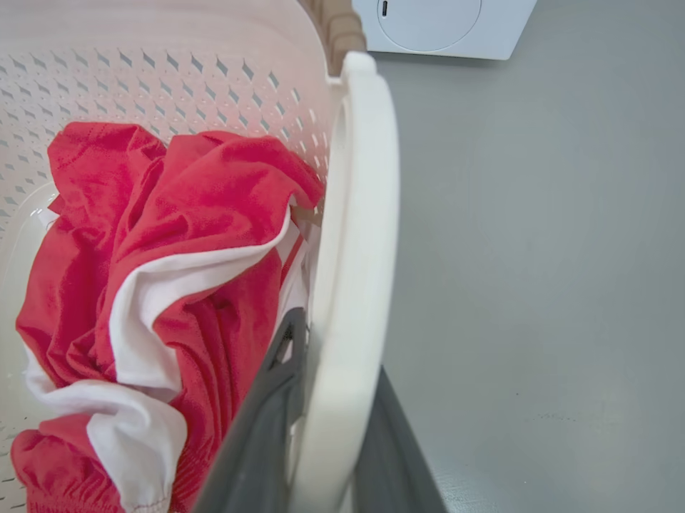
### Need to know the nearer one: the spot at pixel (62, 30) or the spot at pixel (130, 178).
Pretty sure it's the spot at pixel (62, 30).

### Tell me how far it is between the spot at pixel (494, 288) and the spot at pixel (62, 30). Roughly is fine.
Roughly 25 centimeters.

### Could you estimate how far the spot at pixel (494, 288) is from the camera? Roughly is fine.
Looks like 21 centimeters.

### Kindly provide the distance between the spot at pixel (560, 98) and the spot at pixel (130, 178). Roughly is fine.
27 centimeters

